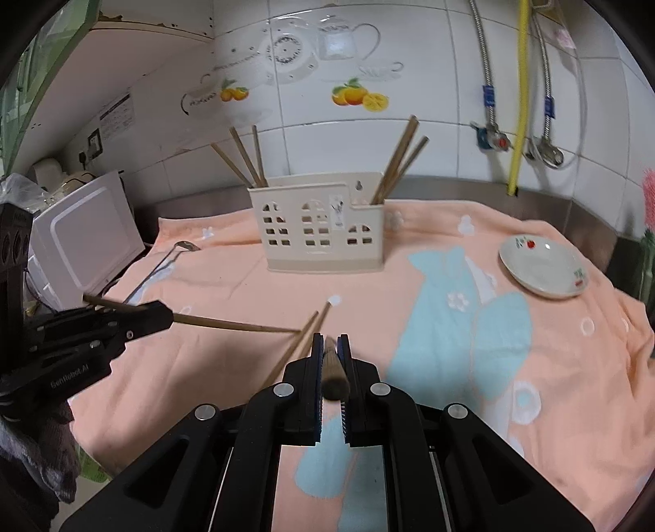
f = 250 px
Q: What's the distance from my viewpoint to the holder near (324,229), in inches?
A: In camera coordinates, the holder near (324,229) has a depth of 14.0 in.
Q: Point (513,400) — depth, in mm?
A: Measured from the camera, point (513,400) is 180 mm away.
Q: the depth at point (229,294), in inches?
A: The camera sees point (229,294) at a depth of 14.6 in.
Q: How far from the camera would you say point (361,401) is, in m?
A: Point (361,401) sits 0.072 m from the camera.
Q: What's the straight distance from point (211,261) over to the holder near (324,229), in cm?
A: The estimated distance from the holder near (324,229) to point (211,261) is 24.6 cm.
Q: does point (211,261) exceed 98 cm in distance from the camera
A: No.
